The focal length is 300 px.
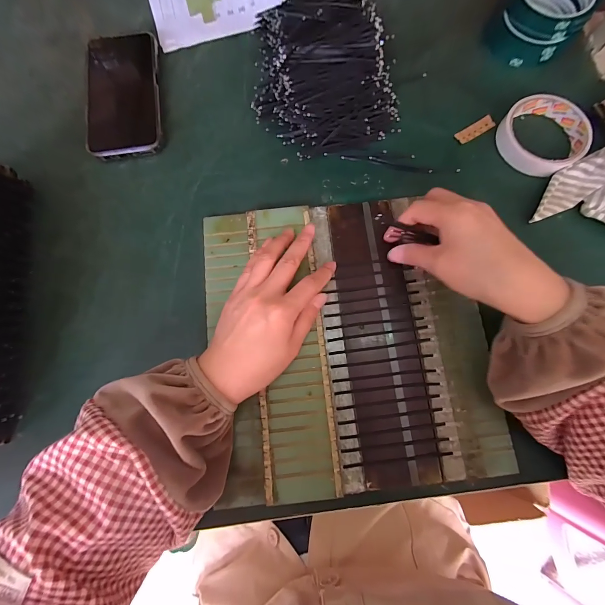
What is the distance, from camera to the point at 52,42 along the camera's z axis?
1.217ft

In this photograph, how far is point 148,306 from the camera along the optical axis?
0.297 metres

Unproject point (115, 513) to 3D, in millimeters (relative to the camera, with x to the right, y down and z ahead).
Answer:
(-119, 135, 190)

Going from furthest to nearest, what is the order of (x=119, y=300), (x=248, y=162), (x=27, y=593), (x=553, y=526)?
1. (x=553, y=526)
2. (x=248, y=162)
3. (x=119, y=300)
4. (x=27, y=593)

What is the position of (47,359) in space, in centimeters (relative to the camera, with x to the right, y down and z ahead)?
(-24.0, 5.4, 27.9)

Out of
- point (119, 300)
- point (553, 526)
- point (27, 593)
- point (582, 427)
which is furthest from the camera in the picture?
point (553, 526)

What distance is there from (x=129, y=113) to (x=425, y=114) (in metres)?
0.333

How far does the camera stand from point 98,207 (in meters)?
0.320

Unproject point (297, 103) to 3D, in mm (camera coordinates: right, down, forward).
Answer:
(-6, -213, 319)

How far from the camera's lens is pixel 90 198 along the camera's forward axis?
1.063ft

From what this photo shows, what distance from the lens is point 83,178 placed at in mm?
331

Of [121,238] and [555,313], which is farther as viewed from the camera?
[121,238]

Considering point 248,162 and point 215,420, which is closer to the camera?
point 215,420

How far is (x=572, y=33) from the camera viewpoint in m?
0.336

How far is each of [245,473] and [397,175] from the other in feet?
1.093

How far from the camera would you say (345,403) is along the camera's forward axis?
0.270 metres

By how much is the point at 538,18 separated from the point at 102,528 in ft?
2.019

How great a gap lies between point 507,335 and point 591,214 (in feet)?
0.626

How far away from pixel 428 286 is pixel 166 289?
0.261m

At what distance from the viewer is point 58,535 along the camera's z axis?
181 mm

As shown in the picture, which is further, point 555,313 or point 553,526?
point 553,526

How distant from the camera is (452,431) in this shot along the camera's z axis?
263 mm

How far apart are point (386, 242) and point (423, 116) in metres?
0.164
